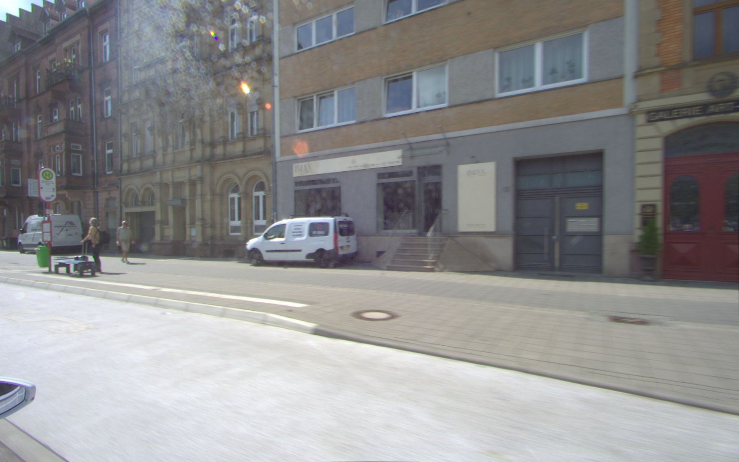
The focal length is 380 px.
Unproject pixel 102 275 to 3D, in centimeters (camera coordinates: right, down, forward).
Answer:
(-832, 113, 1177)

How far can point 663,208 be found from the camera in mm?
10056

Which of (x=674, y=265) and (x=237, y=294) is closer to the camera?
(x=237, y=294)

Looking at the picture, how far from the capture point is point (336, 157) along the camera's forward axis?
15.8 meters

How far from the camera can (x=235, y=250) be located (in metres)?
19.4

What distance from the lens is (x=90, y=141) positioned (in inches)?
1027

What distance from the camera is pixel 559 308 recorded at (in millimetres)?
6876

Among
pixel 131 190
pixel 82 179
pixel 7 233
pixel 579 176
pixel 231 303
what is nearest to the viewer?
pixel 231 303

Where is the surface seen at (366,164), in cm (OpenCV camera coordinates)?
(-13, -280, 1495)

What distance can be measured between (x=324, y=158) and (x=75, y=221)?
65.3 ft

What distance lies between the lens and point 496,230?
12.4 m

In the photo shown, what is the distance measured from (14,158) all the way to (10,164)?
62 cm

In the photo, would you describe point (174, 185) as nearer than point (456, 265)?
No

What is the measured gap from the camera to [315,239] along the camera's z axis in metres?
13.6

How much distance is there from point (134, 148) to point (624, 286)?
26817mm

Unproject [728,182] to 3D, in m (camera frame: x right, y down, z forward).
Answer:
(9.15, -1.36, 9.66)

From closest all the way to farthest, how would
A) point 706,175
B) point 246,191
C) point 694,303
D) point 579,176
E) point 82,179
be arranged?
1. point 694,303
2. point 706,175
3. point 579,176
4. point 246,191
5. point 82,179

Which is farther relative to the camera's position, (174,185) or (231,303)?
(174,185)

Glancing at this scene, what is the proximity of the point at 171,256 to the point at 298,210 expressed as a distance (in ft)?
27.9

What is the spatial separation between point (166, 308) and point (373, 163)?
31.3 feet

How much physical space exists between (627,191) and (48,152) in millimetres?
38727

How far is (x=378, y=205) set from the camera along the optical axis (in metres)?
14.9

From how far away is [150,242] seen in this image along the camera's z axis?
2585 cm
